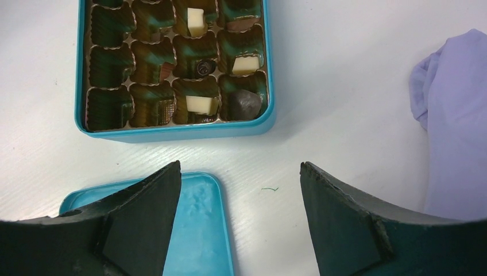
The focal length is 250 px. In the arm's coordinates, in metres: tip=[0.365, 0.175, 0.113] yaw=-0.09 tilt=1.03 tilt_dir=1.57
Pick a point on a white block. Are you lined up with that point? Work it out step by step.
White block: pixel (246, 65)
Where the gripper would land, going straight down: (254, 169)
Gap right in the picture ≈ -0.005 m
Gap up in the picture ≈ 0.097 m
Picture right, in the arm's axes = (cos(yaw), sin(yaw)) = (cos(-0.09), sin(-0.09)) = (0.996, -0.090)
Picture up, in the arm's axes = (-sin(yaw), cos(yaw)) = (0.090, 0.996)
Move = gap right * picture right + gap up * picture up = -0.005 * (0.996, -0.090) + 0.097 * (0.090, 0.996) = (0.004, 0.097) m
Target = tip + move = (0.365, 0.175) + (0.004, 0.097) = (0.369, 0.272) m
Distance to move = sqrt(0.004^2 + 0.097^2) = 0.097 m
Lined up (within 0.02 m)? 0.097 >= 0.02, so no
